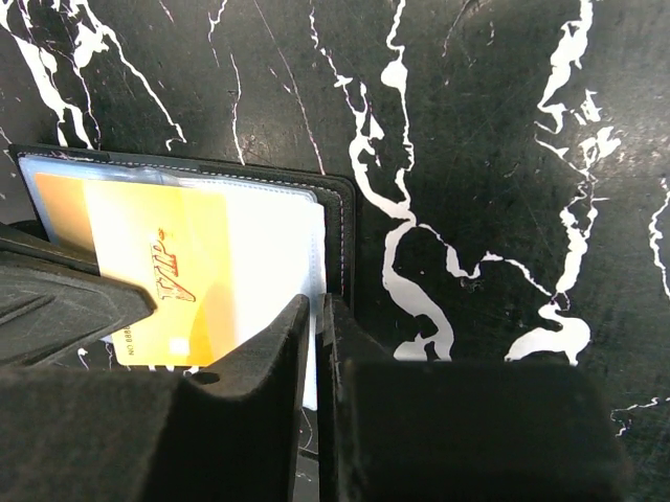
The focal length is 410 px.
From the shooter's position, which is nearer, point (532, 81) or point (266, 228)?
point (532, 81)

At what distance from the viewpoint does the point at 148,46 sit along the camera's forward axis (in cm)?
13.4

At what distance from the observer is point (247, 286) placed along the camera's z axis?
0.529 ft

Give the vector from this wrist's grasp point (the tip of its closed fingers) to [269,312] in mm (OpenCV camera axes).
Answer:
(-18, 6, 14)

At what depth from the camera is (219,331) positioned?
0.575 feet

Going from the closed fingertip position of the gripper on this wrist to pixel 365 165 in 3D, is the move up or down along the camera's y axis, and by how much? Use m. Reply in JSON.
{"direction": "up", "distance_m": 0.044}

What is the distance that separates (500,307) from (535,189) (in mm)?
40

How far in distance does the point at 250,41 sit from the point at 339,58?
28mm

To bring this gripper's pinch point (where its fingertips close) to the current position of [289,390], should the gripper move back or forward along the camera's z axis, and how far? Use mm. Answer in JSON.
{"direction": "back", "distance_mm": 56}

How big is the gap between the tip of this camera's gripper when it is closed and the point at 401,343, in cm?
3.6

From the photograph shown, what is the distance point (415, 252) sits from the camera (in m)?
0.13

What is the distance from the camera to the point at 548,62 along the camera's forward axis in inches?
3.71

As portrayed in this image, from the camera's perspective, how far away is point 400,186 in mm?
123

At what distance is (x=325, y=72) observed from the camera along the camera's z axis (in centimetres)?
11.6

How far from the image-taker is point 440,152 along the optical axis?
113 mm

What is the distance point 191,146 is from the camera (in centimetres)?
14.7

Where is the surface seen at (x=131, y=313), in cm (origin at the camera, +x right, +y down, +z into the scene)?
(-8.3, 2.4, 16.6)

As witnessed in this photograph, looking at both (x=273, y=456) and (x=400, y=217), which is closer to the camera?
(x=273, y=456)

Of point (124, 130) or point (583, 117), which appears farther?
point (124, 130)

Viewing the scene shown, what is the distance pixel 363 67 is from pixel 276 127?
34 mm

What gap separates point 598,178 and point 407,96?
0.05 m

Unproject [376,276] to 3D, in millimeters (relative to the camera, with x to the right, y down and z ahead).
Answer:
(14, 7, 142)

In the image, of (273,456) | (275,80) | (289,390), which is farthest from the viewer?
(275,80)

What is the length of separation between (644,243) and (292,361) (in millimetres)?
94

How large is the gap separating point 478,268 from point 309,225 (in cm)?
5.6

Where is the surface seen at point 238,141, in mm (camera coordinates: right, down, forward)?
(-33, -38, 138)

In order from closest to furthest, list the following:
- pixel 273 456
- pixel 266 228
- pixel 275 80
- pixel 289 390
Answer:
pixel 273 456, pixel 289 390, pixel 275 80, pixel 266 228
